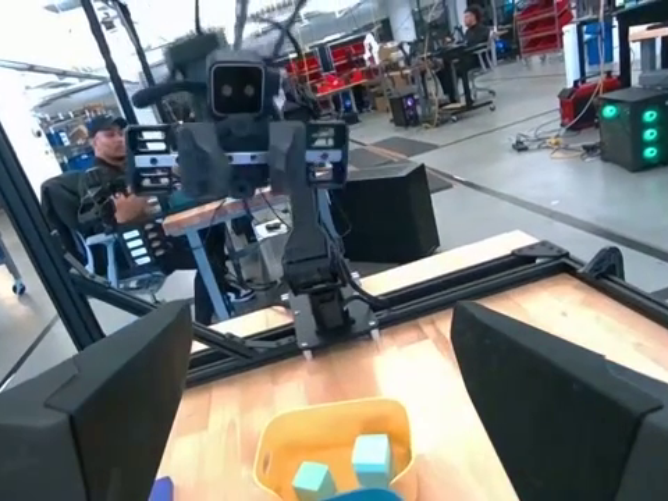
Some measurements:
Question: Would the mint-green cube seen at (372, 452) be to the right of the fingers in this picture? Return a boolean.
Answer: true

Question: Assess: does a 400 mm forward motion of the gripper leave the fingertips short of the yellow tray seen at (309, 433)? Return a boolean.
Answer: false

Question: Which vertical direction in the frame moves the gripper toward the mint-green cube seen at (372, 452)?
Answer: down

